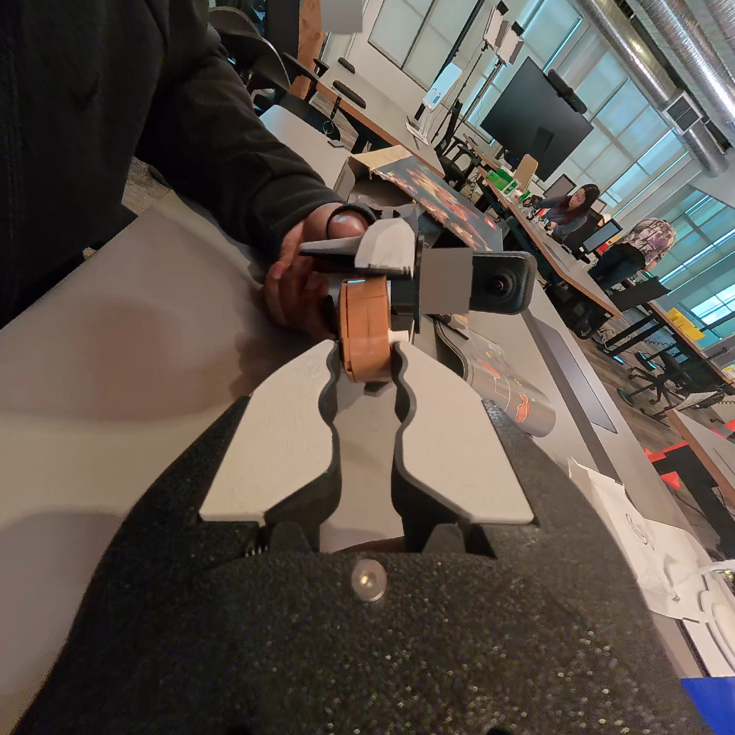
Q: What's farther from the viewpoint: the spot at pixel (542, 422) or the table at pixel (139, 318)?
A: the spot at pixel (542, 422)
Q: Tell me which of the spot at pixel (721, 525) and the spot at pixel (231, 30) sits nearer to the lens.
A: the spot at pixel (231, 30)
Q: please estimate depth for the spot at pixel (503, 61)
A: 153.3 inches
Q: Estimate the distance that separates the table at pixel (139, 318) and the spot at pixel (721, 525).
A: 78.0 inches
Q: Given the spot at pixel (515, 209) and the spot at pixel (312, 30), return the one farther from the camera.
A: the spot at pixel (515, 209)
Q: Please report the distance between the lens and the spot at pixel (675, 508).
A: 17.9 inches
